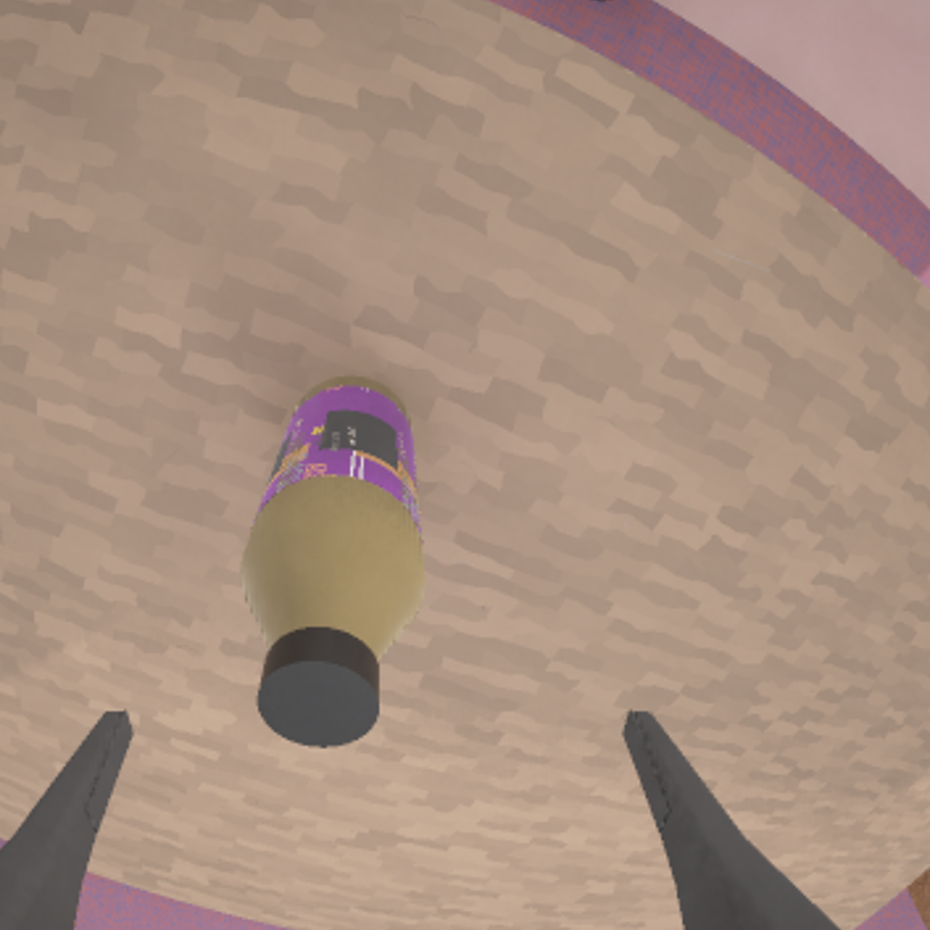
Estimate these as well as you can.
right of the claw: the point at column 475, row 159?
yes
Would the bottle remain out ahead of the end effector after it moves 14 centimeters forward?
no
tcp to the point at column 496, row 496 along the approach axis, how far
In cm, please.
19.9 centimeters
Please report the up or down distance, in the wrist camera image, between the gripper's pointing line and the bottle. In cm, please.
up by 0.5 centimeters
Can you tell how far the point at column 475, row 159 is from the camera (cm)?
25.7 centimeters
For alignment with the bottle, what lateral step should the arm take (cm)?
left by 1.1 centimeters
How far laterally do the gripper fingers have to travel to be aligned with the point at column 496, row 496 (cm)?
right by 5.8 centimeters
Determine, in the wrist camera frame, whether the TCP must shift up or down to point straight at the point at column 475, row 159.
up
